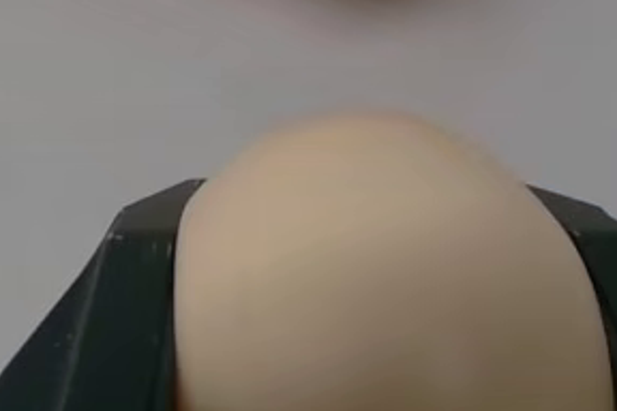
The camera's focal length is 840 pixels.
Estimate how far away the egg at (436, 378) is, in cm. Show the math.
True size ≈ 3.3 cm
Edges: (179, 386), (609, 373)
Size in pixels = √((609 - 179)² + (386 - 373)²) = 430 px
Depth = focal length × true size / size in pixels = 840 × 3.3 / 430 = 6.4 cm
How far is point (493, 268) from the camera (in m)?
0.07
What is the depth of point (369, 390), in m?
0.06
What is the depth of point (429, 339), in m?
0.06
